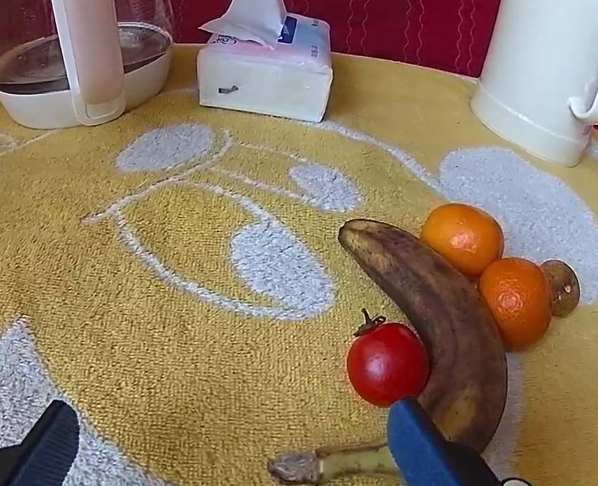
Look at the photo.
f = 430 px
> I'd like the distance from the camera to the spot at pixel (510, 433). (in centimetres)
14.4 centimetres.
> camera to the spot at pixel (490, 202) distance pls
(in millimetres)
255 millimetres.
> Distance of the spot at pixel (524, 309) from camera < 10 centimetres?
No.
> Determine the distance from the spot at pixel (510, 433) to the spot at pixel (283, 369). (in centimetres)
9.6 centimetres.
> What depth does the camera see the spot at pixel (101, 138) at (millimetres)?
253 millimetres.
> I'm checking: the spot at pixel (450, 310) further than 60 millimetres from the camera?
Yes.
